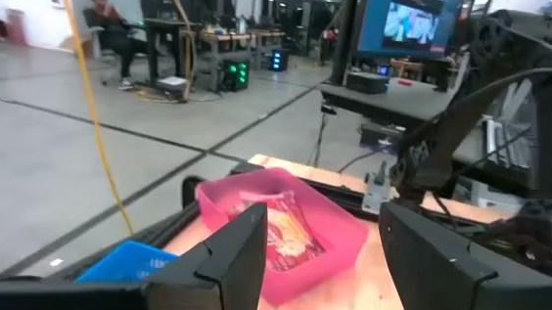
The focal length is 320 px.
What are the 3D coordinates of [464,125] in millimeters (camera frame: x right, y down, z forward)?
(290, -45, 470)

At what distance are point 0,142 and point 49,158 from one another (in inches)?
21.39

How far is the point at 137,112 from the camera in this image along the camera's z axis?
3.598 metres

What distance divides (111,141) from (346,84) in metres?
2.449

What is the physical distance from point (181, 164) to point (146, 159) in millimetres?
296

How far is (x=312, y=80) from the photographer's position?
585.4 centimetres

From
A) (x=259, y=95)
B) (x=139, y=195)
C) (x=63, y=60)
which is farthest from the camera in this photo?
(x=63, y=60)

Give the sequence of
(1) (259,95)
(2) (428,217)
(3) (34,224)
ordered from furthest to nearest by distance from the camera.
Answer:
(1) (259,95), (3) (34,224), (2) (428,217)

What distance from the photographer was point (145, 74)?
14.892 ft

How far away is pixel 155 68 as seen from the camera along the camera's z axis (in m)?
4.290

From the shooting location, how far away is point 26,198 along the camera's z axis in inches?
78.48

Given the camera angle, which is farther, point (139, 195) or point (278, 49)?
point (278, 49)

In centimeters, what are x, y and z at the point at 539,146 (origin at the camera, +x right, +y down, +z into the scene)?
(26.5, -0.9, 30.1)

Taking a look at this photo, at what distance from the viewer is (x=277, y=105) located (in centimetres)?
444.5

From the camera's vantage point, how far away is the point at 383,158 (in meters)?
3.033

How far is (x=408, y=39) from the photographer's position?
1085 millimetres

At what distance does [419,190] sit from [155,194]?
1.901 m

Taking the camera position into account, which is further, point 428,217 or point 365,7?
point 365,7

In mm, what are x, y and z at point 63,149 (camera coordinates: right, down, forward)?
(-1709, -47, 2628)

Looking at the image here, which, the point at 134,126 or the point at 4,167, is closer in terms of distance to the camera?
the point at 4,167

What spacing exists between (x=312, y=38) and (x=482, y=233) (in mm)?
5791

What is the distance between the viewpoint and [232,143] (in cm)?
305.8

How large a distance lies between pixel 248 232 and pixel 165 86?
440.0cm
